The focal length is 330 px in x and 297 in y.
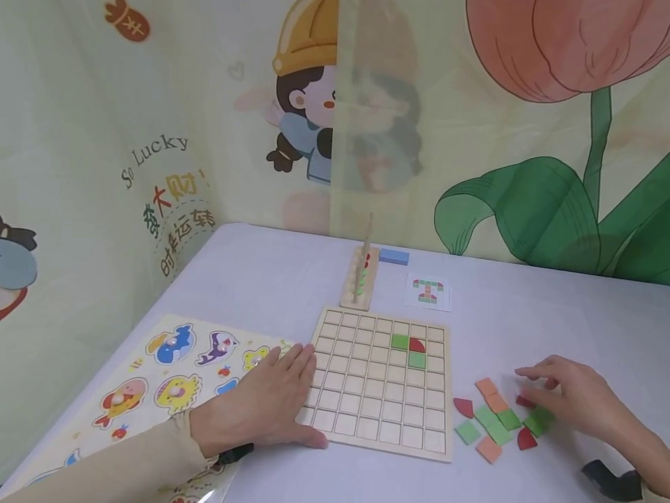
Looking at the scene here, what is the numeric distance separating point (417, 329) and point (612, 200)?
43.6 centimetres

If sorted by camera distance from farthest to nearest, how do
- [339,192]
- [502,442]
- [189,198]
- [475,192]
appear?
[189,198], [339,192], [475,192], [502,442]

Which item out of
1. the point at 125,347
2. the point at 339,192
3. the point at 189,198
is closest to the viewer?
the point at 125,347

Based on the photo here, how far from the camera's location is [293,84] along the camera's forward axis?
0.527m

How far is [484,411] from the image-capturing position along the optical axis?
0.441 meters

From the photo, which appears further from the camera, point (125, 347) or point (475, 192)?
point (475, 192)

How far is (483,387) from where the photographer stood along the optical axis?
0.468 meters

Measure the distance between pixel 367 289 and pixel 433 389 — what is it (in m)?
0.218

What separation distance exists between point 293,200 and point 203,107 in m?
0.234

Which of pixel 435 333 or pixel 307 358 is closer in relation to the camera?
pixel 307 358

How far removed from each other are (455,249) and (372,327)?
0.930ft

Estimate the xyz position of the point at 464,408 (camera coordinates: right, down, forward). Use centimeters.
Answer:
(18.1, 24.4, 44.4)

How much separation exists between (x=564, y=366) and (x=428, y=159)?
0.402 metres

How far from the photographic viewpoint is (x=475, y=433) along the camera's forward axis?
16.54 inches

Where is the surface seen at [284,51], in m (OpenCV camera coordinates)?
(-0.073, -0.328, 0.495)

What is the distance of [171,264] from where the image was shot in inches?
28.56

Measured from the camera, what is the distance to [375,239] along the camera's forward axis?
711mm

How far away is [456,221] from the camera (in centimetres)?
64.5

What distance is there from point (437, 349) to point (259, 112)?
1.710 ft

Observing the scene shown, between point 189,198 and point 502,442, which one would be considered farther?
point 189,198

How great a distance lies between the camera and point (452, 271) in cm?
65.9

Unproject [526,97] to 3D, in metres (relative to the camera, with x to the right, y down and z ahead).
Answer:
(0.277, -0.248, 0.454)

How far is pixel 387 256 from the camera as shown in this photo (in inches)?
26.41
